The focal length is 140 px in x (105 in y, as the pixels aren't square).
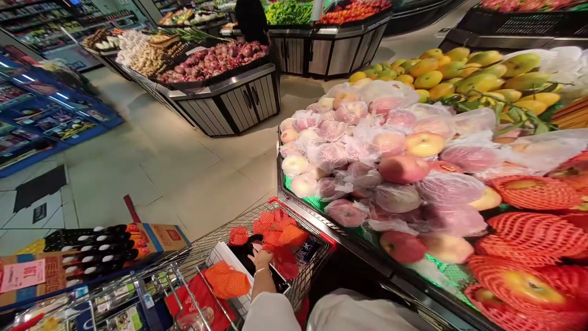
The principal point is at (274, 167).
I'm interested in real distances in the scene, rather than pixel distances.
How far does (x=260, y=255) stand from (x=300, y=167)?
0.527m

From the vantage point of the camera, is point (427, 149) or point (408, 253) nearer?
point (408, 253)

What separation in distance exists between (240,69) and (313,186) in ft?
5.512

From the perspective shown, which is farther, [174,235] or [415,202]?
[174,235]

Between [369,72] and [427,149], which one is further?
[369,72]

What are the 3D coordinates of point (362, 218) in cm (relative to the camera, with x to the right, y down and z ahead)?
(20.8, 16.0, 34.3)

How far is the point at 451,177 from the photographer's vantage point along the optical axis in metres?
0.276

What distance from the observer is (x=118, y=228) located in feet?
3.138

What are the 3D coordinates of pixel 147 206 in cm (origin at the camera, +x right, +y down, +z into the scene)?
(-145.8, 58.3, 165.9)

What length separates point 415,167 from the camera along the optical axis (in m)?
0.295

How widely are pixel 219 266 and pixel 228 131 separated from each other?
1796 millimetres

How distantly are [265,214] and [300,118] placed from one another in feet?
2.118

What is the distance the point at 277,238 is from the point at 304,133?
700 millimetres

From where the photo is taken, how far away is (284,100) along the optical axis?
7.318 ft

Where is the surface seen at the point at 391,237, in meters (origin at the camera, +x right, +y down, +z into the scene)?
(0.262, 0.207, 0.324)

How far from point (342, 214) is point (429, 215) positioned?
183 millimetres

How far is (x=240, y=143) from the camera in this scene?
76.23 inches

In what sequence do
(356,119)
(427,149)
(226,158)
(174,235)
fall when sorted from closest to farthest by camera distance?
(427,149) → (356,119) → (174,235) → (226,158)

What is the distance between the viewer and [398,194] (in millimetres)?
300

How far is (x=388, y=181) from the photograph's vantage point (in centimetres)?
33.4

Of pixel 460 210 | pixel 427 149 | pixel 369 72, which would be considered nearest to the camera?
pixel 460 210

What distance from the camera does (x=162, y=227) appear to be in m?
1.193

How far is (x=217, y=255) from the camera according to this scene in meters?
0.630
